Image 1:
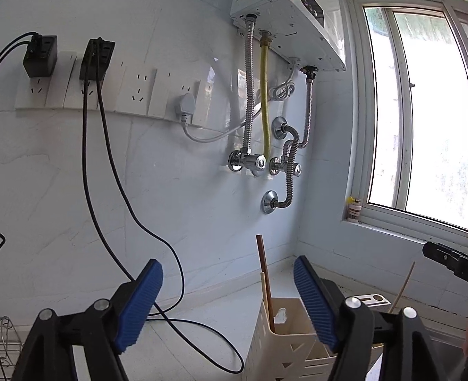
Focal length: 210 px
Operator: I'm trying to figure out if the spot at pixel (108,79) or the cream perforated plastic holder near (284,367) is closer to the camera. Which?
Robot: The cream perforated plastic holder near (284,367)
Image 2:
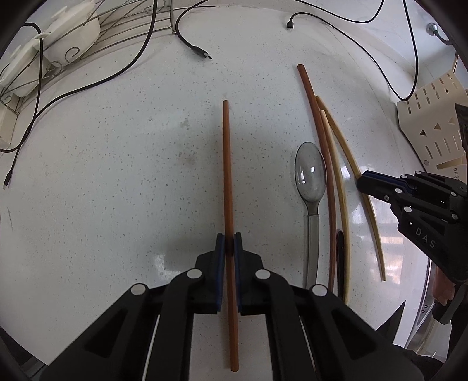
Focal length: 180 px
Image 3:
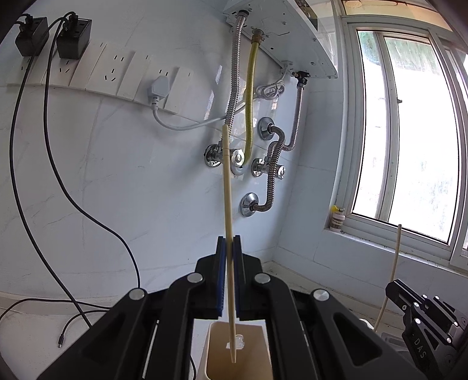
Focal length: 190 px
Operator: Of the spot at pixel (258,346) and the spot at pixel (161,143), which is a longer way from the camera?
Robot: The spot at pixel (161,143)
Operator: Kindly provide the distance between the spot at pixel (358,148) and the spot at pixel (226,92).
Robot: About 19.3 in
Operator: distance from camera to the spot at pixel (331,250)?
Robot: About 20.1 in
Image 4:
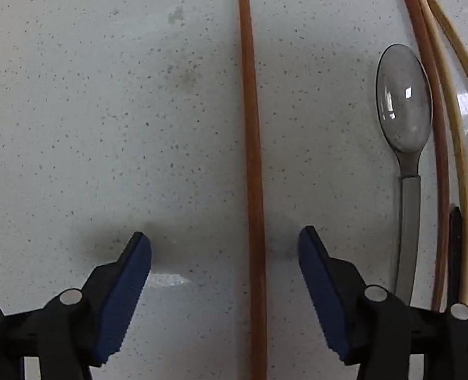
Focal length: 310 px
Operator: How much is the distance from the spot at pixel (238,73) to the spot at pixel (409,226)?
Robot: About 4.1 in
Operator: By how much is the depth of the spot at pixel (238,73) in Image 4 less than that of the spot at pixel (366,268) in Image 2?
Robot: 0.9 in
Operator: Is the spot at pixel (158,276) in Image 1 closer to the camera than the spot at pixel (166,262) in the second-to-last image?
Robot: Yes
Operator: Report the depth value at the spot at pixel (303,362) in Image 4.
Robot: About 5.1 in
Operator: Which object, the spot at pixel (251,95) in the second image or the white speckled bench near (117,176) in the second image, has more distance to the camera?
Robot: The spot at pixel (251,95) in the second image
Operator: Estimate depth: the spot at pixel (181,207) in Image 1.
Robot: About 15.6 in
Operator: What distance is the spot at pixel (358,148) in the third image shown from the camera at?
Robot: About 21.2 in
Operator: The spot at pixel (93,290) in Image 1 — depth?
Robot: About 11.3 in
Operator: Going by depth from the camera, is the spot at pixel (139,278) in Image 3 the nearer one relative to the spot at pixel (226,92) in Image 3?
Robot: Yes
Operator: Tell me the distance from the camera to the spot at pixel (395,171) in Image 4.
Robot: About 5.0 in
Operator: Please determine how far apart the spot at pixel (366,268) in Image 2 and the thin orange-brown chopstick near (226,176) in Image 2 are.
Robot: About 7.2 in
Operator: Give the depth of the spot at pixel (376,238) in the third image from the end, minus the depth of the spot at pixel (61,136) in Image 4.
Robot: 1.2 in
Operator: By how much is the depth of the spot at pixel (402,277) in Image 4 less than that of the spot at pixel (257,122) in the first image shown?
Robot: 14.3 in
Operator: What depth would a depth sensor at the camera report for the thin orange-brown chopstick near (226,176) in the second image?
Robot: About 5.4 in
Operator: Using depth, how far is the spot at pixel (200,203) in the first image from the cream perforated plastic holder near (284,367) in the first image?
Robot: About 13.0 in
